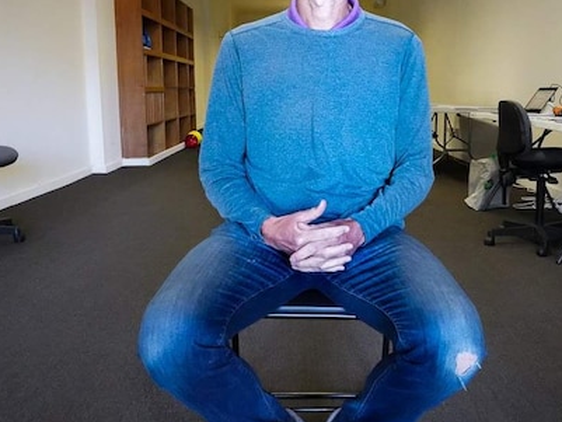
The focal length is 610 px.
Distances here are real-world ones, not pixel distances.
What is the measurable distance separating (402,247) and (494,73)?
527 centimetres

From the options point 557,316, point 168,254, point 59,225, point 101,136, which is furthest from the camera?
point 101,136

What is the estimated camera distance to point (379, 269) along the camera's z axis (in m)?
1.12

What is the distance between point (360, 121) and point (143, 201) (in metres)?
3.76

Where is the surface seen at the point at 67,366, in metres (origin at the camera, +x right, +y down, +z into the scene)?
(-0.64, 0.48, 1.95)

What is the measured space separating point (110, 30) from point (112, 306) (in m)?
4.56

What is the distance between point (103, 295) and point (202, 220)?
4.87 ft

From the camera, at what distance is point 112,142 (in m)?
6.55

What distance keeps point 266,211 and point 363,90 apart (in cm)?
31

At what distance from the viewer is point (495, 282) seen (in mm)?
2703

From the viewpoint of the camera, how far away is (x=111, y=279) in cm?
281

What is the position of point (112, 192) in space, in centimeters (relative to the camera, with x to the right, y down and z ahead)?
(-137, -15, 517)

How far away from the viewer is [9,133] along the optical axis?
4553 mm

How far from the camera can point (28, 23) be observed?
4.85 meters

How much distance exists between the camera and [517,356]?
1.92 meters

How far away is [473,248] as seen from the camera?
3.28 meters

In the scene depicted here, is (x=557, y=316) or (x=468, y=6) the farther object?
(x=468, y=6)

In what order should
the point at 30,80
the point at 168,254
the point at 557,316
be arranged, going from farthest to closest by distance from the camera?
the point at 30,80 → the point at 168,254 → the point at 557,316

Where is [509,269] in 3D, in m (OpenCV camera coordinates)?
(1.13, 0.29, 2.89)

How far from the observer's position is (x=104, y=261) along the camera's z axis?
3104mm

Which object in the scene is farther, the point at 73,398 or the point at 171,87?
the point at 171,87

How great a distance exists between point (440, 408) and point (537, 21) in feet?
13.8

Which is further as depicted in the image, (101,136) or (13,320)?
(101,136)
